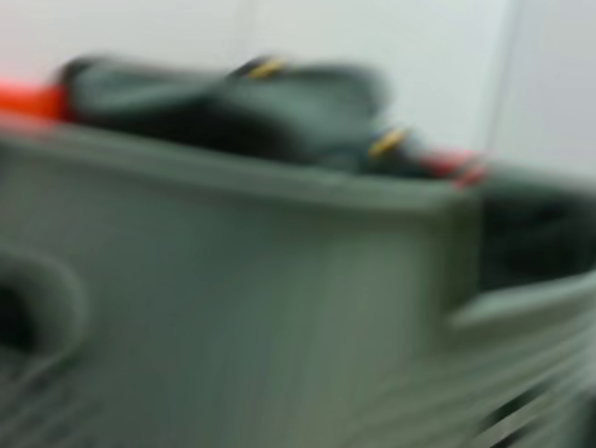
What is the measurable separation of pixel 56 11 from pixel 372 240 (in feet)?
0.86

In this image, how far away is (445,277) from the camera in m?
0.28

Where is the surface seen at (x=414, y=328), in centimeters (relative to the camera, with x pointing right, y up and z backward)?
(3.5, -3.2, -27.6)

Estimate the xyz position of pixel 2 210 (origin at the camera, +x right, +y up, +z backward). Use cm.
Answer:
(-8.4, 0.4, -26.9)

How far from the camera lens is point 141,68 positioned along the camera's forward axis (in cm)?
47.2

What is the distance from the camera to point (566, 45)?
2.685 feet

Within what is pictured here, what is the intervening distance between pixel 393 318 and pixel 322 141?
0.691 feet

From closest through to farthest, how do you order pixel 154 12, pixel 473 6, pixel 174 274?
pixel 174 274
pixel 154 12
pixel 473 6

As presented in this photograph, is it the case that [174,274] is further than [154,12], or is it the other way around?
[154,12]

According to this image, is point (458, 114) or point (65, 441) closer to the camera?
point (65, 441)

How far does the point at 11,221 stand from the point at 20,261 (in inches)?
0.54

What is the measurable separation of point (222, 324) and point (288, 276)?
22 mm

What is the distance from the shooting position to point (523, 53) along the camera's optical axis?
2.741ft

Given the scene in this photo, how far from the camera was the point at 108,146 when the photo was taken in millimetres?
246

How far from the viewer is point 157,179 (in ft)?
0.79

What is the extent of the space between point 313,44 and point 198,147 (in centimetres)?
18.6

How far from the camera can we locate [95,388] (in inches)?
10.12

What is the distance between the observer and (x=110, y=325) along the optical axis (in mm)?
252

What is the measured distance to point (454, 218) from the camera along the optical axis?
0.27m

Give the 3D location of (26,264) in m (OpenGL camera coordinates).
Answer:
(-0.075, -0.011, -0.259)

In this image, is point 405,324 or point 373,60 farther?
point 373,60

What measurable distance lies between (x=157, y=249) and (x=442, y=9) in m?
0.55

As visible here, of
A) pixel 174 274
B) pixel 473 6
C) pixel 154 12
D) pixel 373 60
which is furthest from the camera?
pixel 473 6
